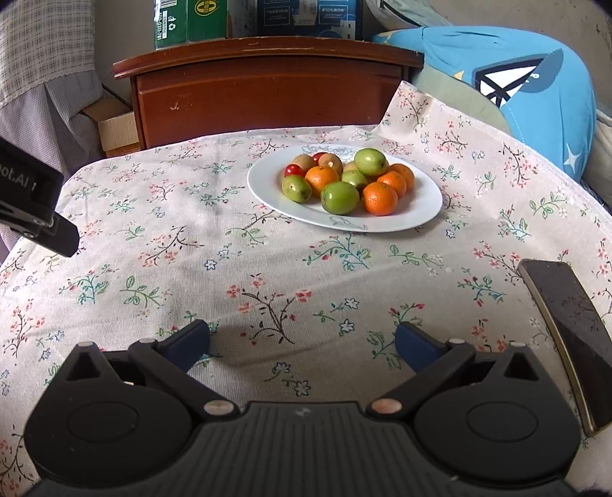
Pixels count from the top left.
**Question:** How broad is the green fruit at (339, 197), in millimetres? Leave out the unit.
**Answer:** 33

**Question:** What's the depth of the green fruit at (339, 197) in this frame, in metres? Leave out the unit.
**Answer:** 0.228

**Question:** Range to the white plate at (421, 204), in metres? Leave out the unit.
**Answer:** 0.255

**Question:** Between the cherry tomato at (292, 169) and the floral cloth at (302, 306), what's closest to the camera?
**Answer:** floral cloth

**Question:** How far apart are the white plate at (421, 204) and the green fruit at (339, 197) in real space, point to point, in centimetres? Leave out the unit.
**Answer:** 8.9

